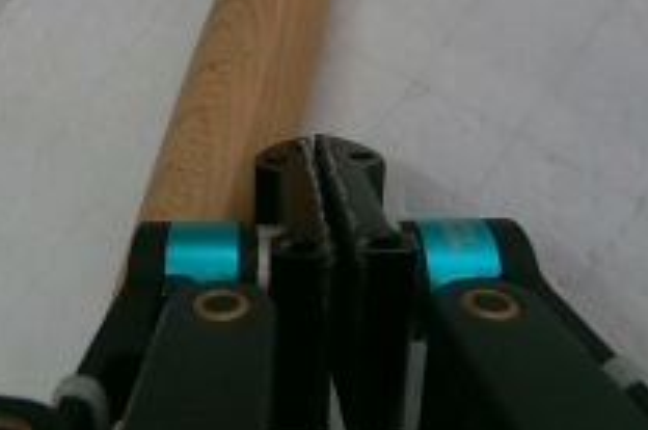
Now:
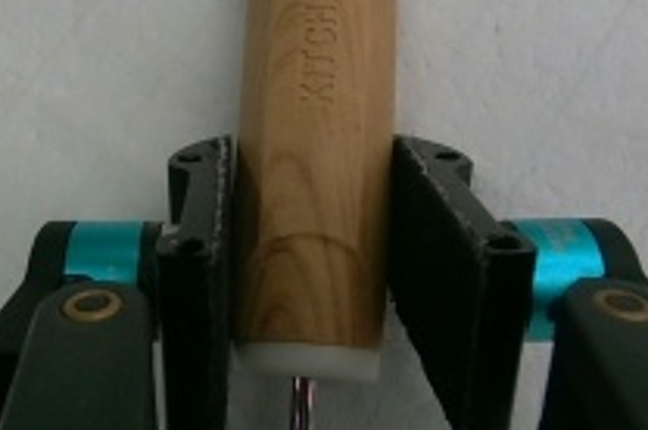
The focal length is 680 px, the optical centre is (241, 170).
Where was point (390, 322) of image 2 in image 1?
out of view
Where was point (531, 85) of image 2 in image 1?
hidden
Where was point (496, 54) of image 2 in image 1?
hidden
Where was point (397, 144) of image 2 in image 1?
on the gripper
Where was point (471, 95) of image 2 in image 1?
hidden
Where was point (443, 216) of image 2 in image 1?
on the gripper
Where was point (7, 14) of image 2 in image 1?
out of view
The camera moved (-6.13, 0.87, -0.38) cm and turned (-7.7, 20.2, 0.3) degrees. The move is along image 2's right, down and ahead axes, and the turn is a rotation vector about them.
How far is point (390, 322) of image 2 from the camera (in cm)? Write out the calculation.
Same point in image 1: out of view, so can't triangulate
Depth: about 9.5 cm
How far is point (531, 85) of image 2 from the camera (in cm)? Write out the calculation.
Same point in image 1: hidden, so can't triangulate
Depth: about 11.2 cm
